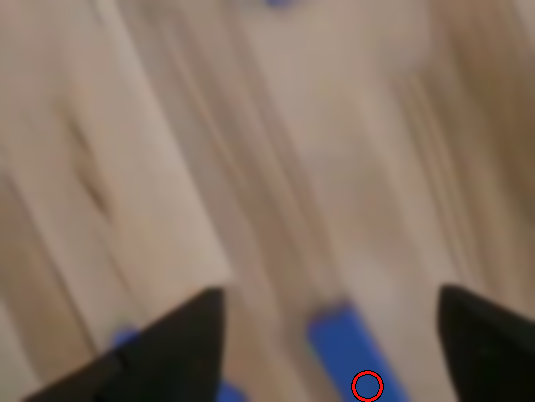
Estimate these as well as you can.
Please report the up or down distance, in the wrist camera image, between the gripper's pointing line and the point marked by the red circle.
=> down 10 cm
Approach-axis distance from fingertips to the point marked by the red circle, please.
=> 9 cm
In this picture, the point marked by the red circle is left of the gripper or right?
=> right
